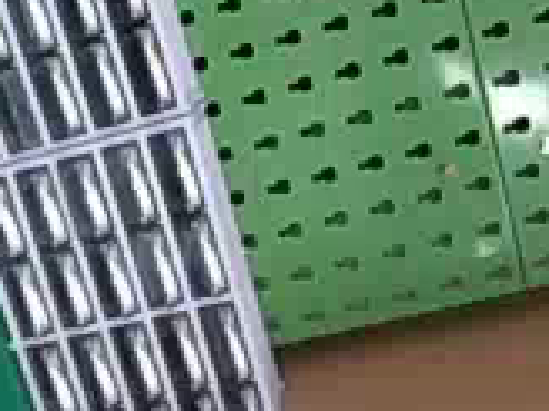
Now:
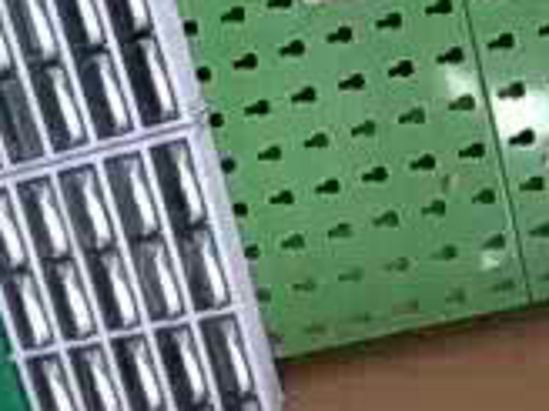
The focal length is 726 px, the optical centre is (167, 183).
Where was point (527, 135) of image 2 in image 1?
[522, 122]
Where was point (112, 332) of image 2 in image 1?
[110, 320]
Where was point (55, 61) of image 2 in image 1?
[52, 52]
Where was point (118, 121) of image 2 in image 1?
[116, 111]
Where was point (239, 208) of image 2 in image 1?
[236, 197]
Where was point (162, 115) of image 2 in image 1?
[159, 104]
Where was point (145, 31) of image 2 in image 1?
[142, 21]
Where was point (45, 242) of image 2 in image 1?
[43, 232]
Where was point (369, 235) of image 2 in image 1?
[366, 223]
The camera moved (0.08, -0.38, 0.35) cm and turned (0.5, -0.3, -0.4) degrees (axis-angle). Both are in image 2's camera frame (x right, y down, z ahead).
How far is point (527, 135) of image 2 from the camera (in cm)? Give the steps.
Same point in image 1: (522, 122)
Lens distortion: small
Corrected for the turn = (522, 122) rotated by (-0.5, 0.3, 0.4) degrees = (527, 131)
Shift in y = 131 - 135 = -4 px, too small to triangulate
Depth: about 72.7 cm
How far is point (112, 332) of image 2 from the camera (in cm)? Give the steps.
Same point in image 1: (110, 320)
Lens distortion: small
Corrected for the turn = (110, 320) rotated by (-0.5, 0.3, 0.4) degrees = (113, 326)
Shift in y = 326 - 332 = -6 px, too small to triangulate
Depth: about 66.1 cm
